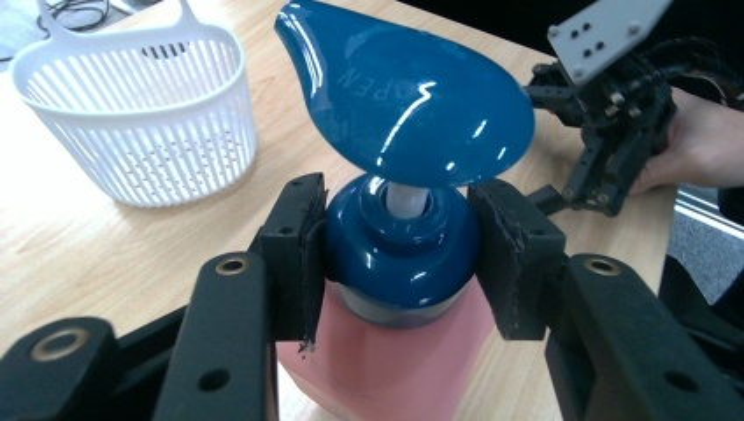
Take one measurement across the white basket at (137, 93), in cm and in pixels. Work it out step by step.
Real size: about 12.3 cm
Edges: (133, 30), (133, 204)
Size in the image = 204 - 30 = 174 px
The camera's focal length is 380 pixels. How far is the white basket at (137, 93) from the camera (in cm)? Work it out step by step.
Distance from the camera = focal length * real size / size in the image = 380 * 12.3 / 174 = 26.9 cm
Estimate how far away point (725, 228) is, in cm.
108.8
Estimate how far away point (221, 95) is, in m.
0.232
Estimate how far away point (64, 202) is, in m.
0.289
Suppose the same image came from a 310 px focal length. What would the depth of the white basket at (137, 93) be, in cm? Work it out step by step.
Distance from the camera = focal length * real size / size in the image = 310 * 12.3 / 174 = 21.9 cm
